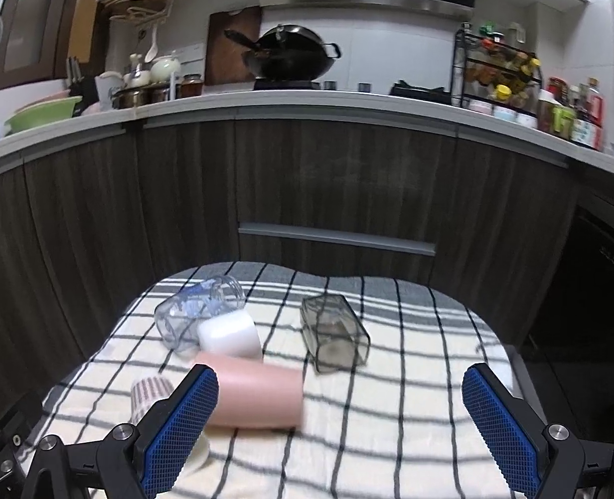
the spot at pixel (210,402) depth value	9.9 centimetres.
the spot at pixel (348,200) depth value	82.4 centimetres.
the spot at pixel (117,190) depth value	84.1 centimetres.
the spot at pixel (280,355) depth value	37.3 centimetres.
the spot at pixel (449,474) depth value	21.1 centimetres.
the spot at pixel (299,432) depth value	27.0 centimetres.
